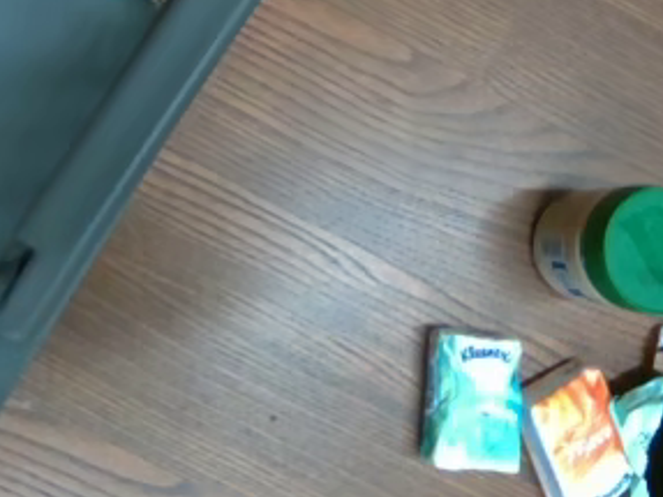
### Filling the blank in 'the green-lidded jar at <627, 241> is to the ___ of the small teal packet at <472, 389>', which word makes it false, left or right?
left

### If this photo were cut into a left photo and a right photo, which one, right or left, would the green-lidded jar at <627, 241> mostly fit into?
right

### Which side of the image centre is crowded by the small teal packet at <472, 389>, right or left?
right

